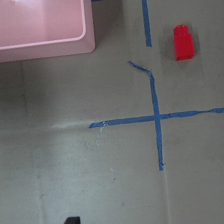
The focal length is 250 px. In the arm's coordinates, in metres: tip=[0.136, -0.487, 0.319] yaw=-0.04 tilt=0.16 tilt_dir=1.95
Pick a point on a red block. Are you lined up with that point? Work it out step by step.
Red block: at (184, 43)
Spot straight below the gripper: (155, 166)
Offset right in the image ≈ 0.054 m
Offset up in the image ≈ 0.218 m
Image right, in the arm's axes = (cos(yaw), sin(yaw)) = (cos(-0.04), sin(-0.04)) = (0.999, -0.040)
Image up, in the arm's axes = (-sin(yaw), cos(yaw)) = (0.040, 0.999)
Move = offset right × image right + offset up × image up = 0.054 × (0.999, -0.040) + 0.218 × (0.040, 0.999) = (0.063, 0.216) m
Goal = tip + move = (0.136, -0.487) + (0.063, 0.216) = (0.199, -0.271) m
Distance to move = √(0.063² + 0.216²) = 0.225 m
Lined up (within 0.02 m)? 0.225 ≥ 0.02, so no
